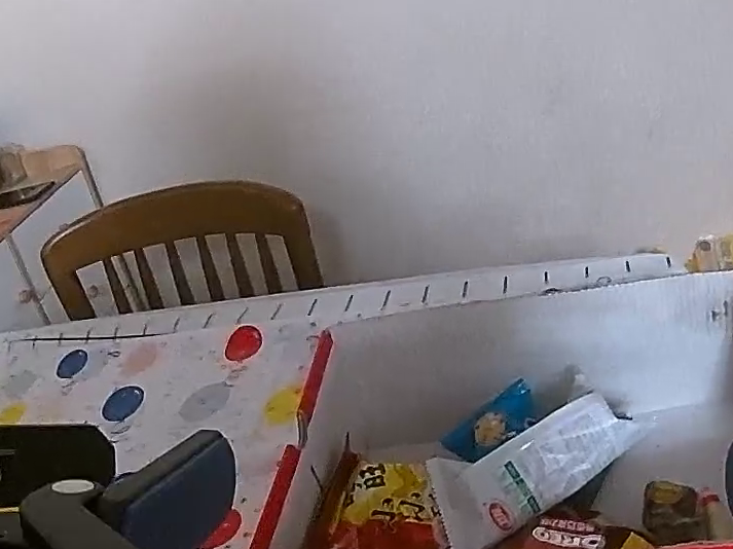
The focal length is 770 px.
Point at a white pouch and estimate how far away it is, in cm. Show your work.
Pixel: (486, 499)
Edge pixels: (441, 515), (609, 406)
Span in pixels = √((609 - 441)² + (515 - 406)²) = 200 px
Physical span ≈ 11.0 cm
Depth = focal length × physical span / span in pixels = 770 × 11.0 / 200 = 42.4 cm
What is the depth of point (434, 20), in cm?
125.1
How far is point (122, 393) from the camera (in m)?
0.661
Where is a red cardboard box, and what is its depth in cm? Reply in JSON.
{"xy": [686, 355], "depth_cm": 49.5}
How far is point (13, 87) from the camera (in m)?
1.299
